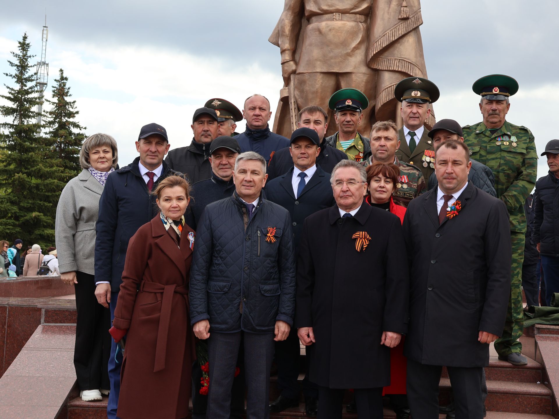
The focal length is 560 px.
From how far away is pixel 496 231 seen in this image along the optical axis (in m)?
3.43

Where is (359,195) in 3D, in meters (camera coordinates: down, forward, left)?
(-0.09, 3.67, -0.53)

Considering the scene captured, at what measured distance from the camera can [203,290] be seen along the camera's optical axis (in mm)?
3639

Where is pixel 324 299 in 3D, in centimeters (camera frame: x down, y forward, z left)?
(59, 367, -29)

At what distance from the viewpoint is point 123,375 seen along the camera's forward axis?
366 cm

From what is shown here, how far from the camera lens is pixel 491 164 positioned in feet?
15.5

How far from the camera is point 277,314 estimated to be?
372 centimetres

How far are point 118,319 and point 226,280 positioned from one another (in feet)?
2.45

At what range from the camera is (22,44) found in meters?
30.2

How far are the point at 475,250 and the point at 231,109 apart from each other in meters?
3.58

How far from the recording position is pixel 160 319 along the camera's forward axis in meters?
3.64

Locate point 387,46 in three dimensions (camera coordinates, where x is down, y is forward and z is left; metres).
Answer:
(-2.08, 7.15, -1.38)

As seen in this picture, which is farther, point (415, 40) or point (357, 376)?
point (415, 40)

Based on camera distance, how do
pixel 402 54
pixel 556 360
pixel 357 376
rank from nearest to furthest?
1. pixel 357 376
2. pixel 556 360
3. pixel 402 54

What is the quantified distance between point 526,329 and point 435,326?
1.99 m

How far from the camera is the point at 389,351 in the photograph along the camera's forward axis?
142 inches

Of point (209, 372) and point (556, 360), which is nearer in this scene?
point (209, 372)

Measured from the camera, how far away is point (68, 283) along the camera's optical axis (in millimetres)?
4203

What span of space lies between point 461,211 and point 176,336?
2.01 meters

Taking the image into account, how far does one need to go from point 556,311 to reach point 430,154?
1981 mm

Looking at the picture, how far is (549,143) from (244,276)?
435 centimetres

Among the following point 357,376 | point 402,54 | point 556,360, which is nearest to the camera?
point 357,376
